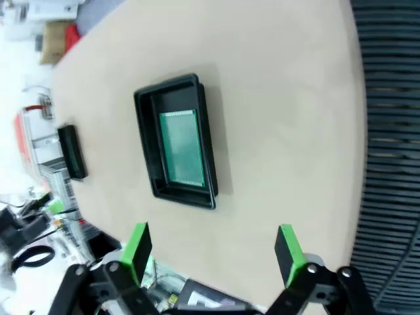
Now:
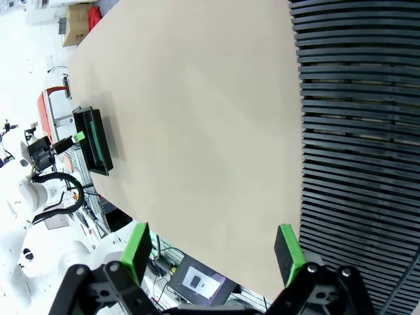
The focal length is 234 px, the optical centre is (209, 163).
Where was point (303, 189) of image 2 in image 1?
[362, 198]
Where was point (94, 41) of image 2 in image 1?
[86, 49]
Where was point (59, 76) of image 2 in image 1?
[34, 95]
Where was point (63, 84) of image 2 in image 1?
[39, 104]
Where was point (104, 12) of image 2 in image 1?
[82, 30]
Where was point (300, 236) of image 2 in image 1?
[354, 247]
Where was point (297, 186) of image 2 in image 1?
[348, 196]
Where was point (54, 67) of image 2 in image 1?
[29, 87]
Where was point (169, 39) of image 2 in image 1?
[190, 41]
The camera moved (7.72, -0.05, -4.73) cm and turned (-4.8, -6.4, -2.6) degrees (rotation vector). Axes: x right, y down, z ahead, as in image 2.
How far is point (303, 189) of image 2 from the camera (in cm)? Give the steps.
Match in image 1: (362, 198)
Lens distortion: too large to triangulate
Estimated depth ≈ 23.5 cm
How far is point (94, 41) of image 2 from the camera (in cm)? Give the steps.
Match in image 1: (86, 49)
Lens distortion: too large to triangulate
Estimated depth ≈ 53.3 cm
